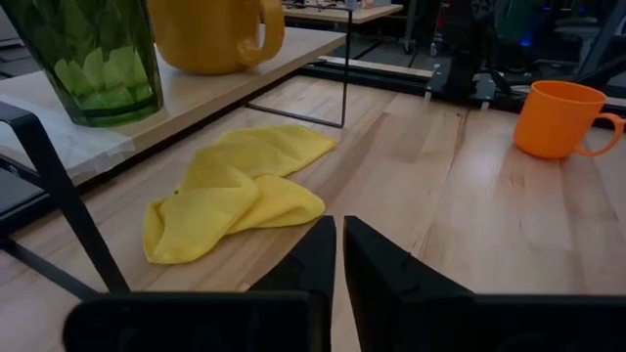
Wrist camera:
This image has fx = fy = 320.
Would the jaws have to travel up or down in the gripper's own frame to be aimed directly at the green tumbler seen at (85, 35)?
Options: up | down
up
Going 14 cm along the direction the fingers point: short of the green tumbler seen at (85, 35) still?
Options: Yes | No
No
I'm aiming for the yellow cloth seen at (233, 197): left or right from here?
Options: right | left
left
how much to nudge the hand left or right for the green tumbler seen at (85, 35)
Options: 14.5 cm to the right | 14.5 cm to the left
14.5 cm to the left
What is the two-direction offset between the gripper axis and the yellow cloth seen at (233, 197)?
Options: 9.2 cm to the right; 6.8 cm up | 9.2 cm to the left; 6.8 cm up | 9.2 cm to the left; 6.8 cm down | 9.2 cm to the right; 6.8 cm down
9.2 cm to the left; 6.8 cm down
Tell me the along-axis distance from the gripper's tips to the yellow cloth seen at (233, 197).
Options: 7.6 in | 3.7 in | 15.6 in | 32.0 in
7.6 in
